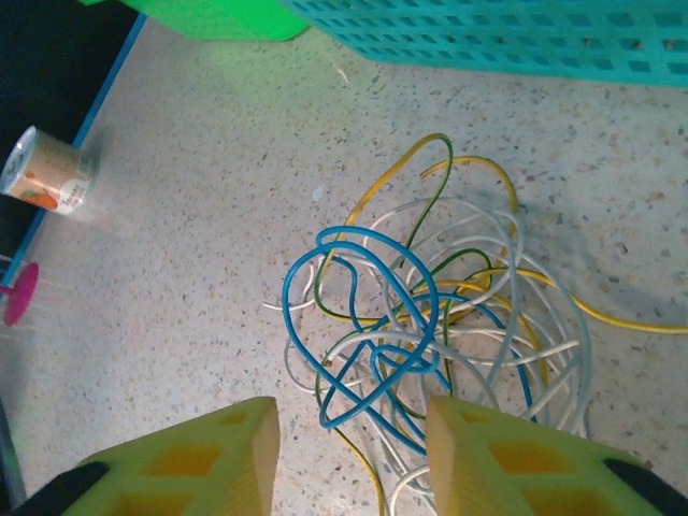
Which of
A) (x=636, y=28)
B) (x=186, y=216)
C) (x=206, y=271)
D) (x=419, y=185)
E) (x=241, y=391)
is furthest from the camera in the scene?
(x=186, y=216)

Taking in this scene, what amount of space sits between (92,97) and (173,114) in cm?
30.8

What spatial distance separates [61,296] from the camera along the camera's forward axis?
1.316 ft

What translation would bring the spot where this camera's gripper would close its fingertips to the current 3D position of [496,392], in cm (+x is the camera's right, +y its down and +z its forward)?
(4.9, 0.9, 4.8)

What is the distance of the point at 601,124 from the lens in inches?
5.88

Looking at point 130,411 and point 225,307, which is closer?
point 225,307

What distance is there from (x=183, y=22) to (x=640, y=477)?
395 mm

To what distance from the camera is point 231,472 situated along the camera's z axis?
6.3cm

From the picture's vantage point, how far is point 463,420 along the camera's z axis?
0.08m

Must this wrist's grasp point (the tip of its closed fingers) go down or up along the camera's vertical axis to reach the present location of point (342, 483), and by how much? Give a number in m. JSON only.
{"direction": "down", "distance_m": 0.052}

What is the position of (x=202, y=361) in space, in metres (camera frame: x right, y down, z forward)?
(-0.082, 0.057, 0.240)

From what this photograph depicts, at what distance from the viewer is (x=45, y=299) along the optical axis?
0.43 metres

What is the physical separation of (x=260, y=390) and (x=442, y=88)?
0.558 feet

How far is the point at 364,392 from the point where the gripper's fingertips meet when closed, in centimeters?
8.0

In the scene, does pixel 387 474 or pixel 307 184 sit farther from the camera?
pixel 307 184

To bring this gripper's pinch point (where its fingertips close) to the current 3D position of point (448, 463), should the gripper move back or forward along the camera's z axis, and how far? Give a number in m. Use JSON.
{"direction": "back", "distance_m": 0.017}

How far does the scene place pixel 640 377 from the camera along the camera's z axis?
0.12m

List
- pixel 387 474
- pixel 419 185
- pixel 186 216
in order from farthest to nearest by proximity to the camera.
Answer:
pixel 186 216 → pixel 419 185 → pixel 387 474

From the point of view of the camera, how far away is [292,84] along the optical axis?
0.28 metres

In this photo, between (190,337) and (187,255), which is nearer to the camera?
(190,337)

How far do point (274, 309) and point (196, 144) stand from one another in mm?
185

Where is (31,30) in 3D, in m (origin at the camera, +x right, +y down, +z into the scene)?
(-0.396, -0.292, 0.526)

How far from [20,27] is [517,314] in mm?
673

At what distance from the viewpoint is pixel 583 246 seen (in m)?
0.14

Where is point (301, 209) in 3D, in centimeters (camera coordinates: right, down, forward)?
(-2.4, -2.9, 23.2)

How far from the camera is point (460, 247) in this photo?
167 millimetres

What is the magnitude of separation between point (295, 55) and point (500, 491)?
0.973 feet
